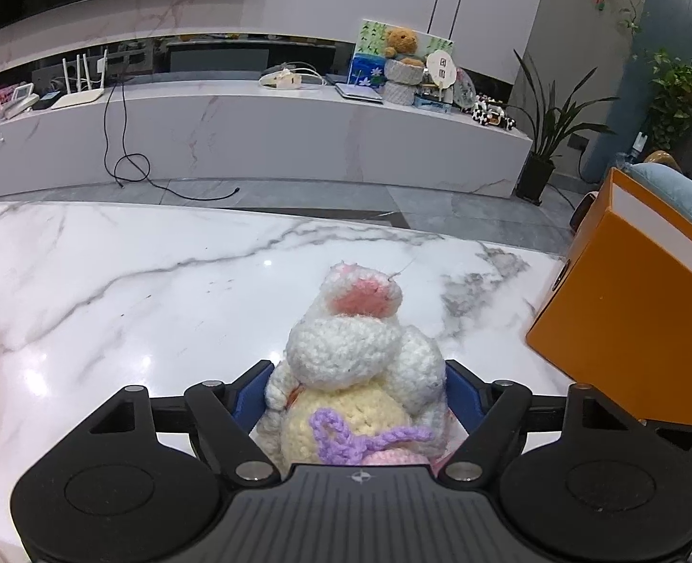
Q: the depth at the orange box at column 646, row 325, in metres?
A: 0.165 metres from the camera.
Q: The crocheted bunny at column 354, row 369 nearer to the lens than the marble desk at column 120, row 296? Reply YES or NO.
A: YES.
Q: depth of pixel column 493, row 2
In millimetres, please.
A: Roughly 1071 millimetres from the viewpoint.
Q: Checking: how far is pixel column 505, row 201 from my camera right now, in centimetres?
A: Estimated at 148.0 centimetres.
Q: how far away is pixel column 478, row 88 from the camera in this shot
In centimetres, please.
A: Maybe 137.5 centimetres.
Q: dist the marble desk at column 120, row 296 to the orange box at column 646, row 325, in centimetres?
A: Straight line: 34.9 centimetres.
